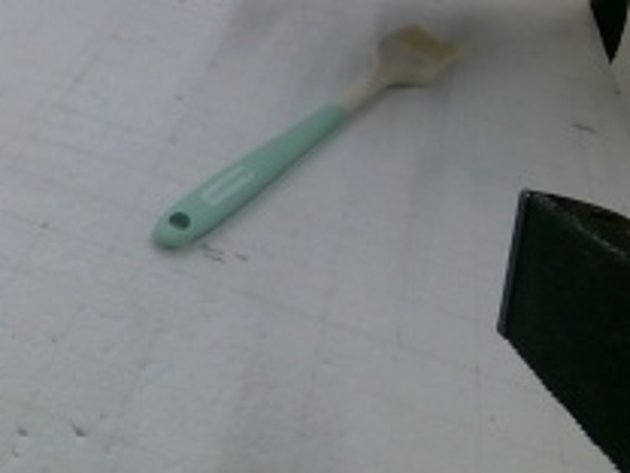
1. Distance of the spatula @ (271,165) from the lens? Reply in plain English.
257 mm, roughly.
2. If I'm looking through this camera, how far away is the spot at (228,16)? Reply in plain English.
I'd estimate 327 mm.
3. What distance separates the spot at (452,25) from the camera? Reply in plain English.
Roughly 376 mm.
